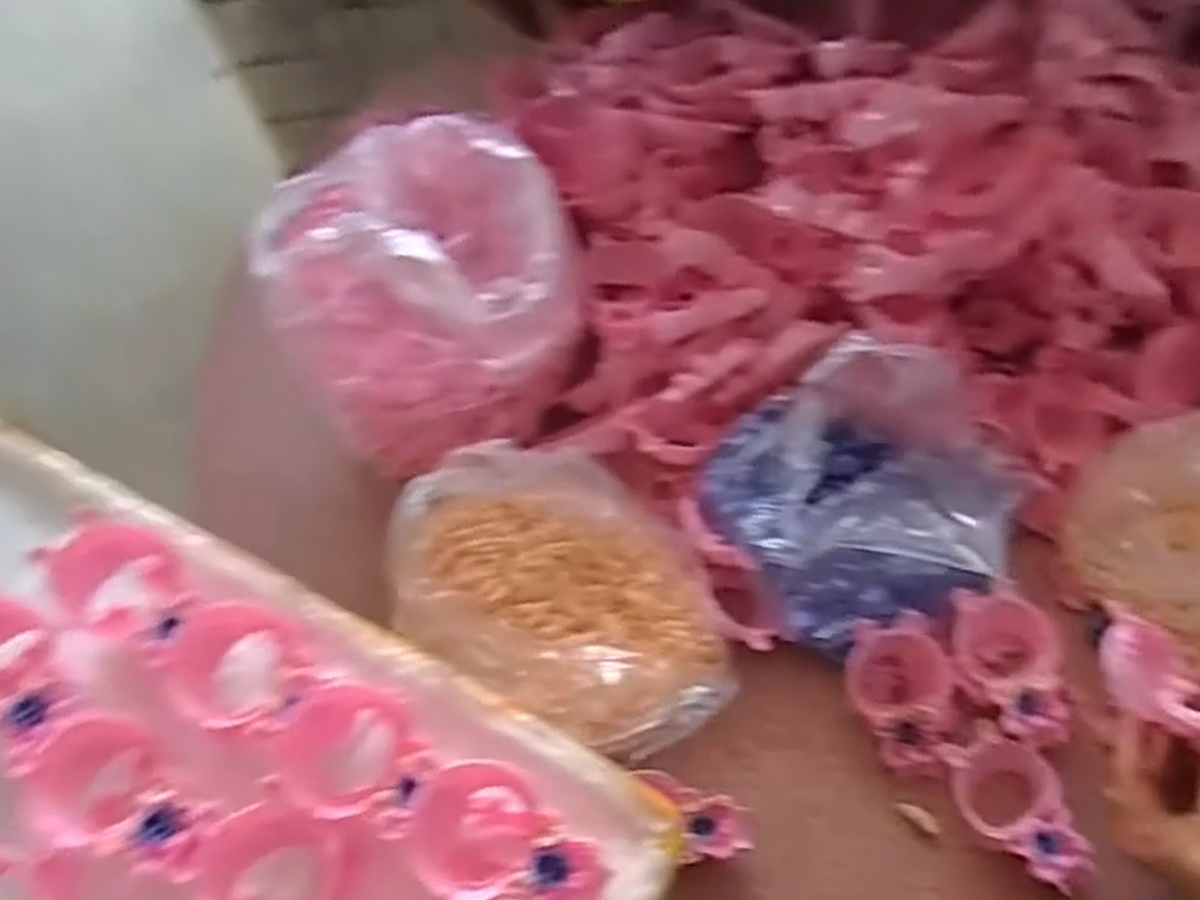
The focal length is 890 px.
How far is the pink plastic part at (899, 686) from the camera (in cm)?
56.1
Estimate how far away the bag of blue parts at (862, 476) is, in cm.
57.3
